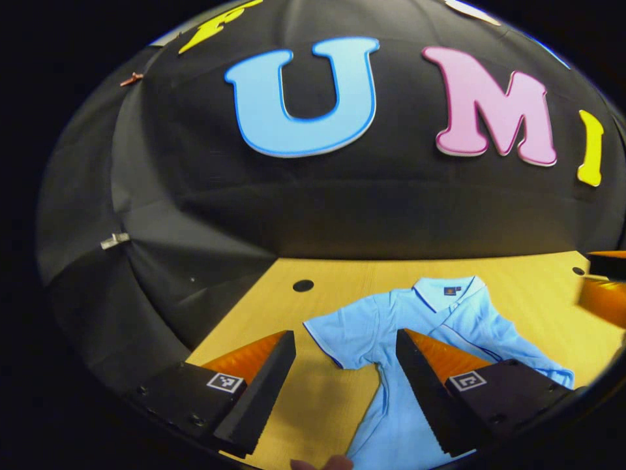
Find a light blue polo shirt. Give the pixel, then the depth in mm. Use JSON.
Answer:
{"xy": [450, 326], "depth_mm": 267}

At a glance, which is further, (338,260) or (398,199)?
(338,260)

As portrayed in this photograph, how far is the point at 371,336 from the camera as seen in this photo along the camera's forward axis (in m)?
0.305

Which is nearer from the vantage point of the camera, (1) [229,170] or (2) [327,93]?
(2) [327,93]

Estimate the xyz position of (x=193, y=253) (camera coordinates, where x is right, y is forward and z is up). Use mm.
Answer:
(-345, 530, -57)

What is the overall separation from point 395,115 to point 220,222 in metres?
0.511

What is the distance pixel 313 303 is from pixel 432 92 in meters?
0.545

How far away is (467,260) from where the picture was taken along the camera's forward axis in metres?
0.446

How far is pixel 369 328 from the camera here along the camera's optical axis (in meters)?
0.325

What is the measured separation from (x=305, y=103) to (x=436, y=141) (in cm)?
26.6

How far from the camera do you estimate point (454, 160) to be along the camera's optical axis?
32.5cm

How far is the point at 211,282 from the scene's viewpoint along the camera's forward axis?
21.92 inches

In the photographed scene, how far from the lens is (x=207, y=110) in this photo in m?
0.366

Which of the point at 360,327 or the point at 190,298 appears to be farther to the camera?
the point at 190,298

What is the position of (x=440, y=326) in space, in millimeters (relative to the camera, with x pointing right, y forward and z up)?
(212, 275, -179)

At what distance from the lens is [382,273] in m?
0.479

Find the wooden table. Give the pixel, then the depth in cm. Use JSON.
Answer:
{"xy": [515, 281], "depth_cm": 31.4}

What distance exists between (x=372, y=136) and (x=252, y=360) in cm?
41.1

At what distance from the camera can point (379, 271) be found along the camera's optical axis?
19.17 inches
